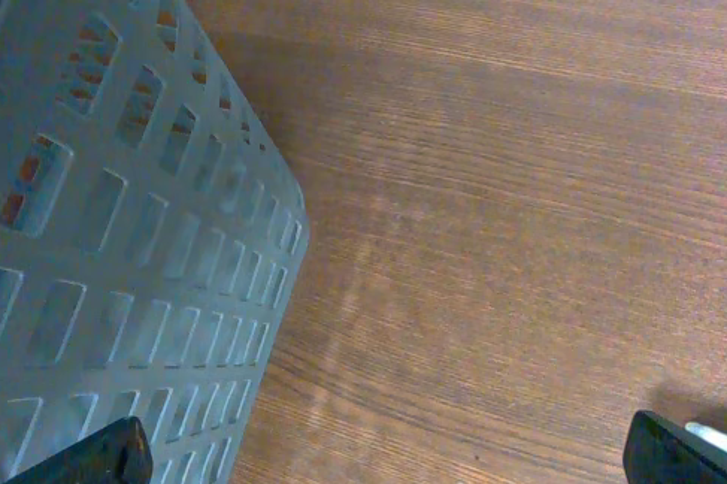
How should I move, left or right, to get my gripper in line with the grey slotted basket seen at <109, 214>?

Left, as far as I can tell.

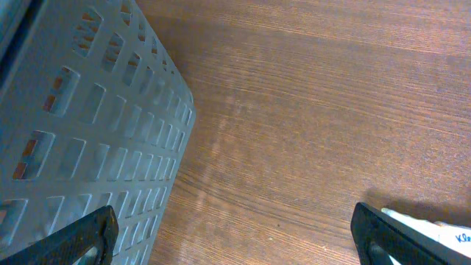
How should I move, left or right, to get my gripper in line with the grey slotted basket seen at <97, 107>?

Left, as far as I can tell.

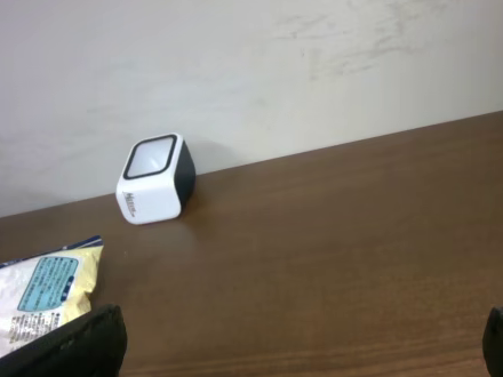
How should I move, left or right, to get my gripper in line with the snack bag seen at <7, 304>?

Left, as far as I can tell.

